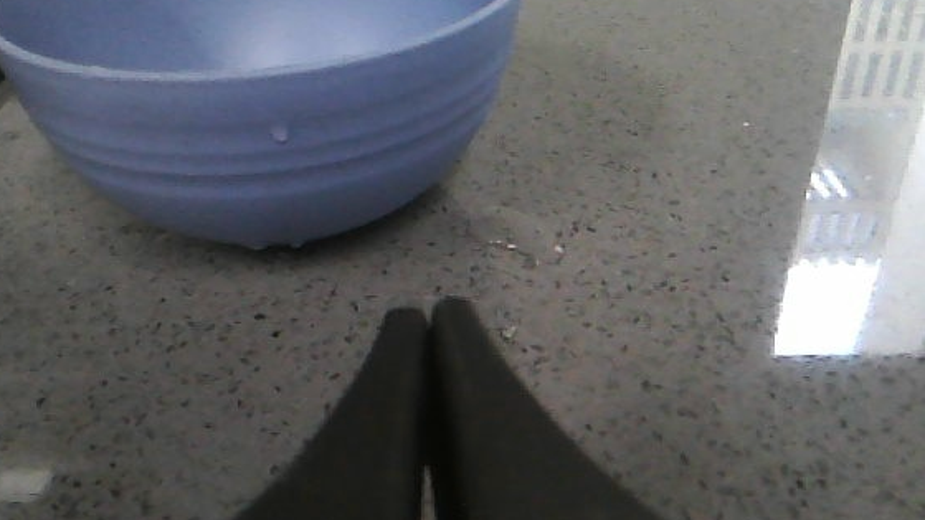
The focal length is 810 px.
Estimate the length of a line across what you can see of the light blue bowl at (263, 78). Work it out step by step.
True span ~ 12.0 cm
Edges: (20, 98), (505, 59)
Span in the image = sqrt((505 - 20)**2 + (98 - 59)**2) = 487 px
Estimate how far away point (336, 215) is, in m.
0.210
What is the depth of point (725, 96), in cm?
32.1
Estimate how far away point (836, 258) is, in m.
0.231
